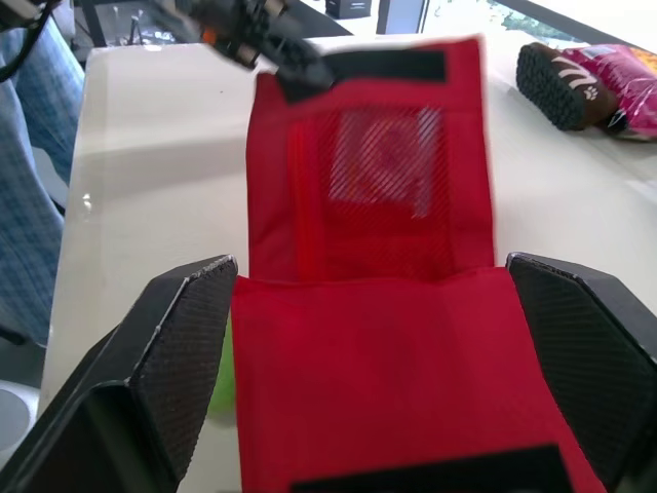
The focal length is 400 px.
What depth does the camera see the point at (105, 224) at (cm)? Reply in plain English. The point at (105, 224) sits about 33.7 cm away.
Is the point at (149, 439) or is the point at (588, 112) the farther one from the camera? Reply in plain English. The farther one is the point at (588, 112).
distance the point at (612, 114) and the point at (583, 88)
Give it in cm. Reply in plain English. The distance is about 4.7 cm.
